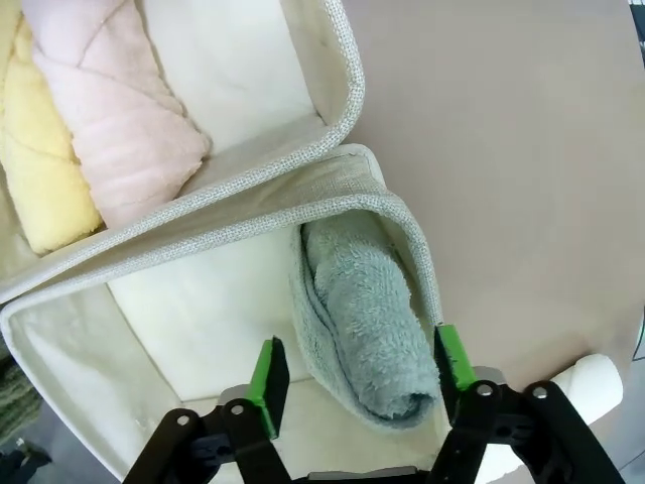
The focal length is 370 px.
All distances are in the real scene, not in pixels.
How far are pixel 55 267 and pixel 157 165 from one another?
0.091 meters

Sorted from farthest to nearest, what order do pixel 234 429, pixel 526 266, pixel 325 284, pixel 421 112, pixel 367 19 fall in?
pixel 526 266 > pixel 421 112 > pixel 367 19 > pixel 325 284 > pixel 234 429

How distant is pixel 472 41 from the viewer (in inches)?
9.38

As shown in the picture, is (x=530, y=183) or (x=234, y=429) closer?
(x=234, y=429)

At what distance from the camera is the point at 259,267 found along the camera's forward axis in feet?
1.011

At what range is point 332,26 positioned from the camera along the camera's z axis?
0.124 m

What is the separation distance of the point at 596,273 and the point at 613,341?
0.131 m

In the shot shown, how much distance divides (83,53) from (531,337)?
18.54 inches

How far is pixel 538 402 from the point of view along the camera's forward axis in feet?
0.273

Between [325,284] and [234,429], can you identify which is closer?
[234,429]

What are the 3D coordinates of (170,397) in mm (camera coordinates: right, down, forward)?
(-158, 161, 343)

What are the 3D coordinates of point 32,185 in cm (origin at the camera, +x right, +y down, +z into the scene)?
(-20.4, -4.3, 20.0)

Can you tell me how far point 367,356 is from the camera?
0.115 m

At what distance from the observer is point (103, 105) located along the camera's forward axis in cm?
18.5

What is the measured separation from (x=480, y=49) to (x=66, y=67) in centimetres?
29.6

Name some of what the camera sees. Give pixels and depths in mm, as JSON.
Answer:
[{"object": "mint green towel", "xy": [368, 334], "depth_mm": 121}]

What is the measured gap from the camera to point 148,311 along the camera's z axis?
32.3 cm

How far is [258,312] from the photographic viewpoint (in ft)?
1.067
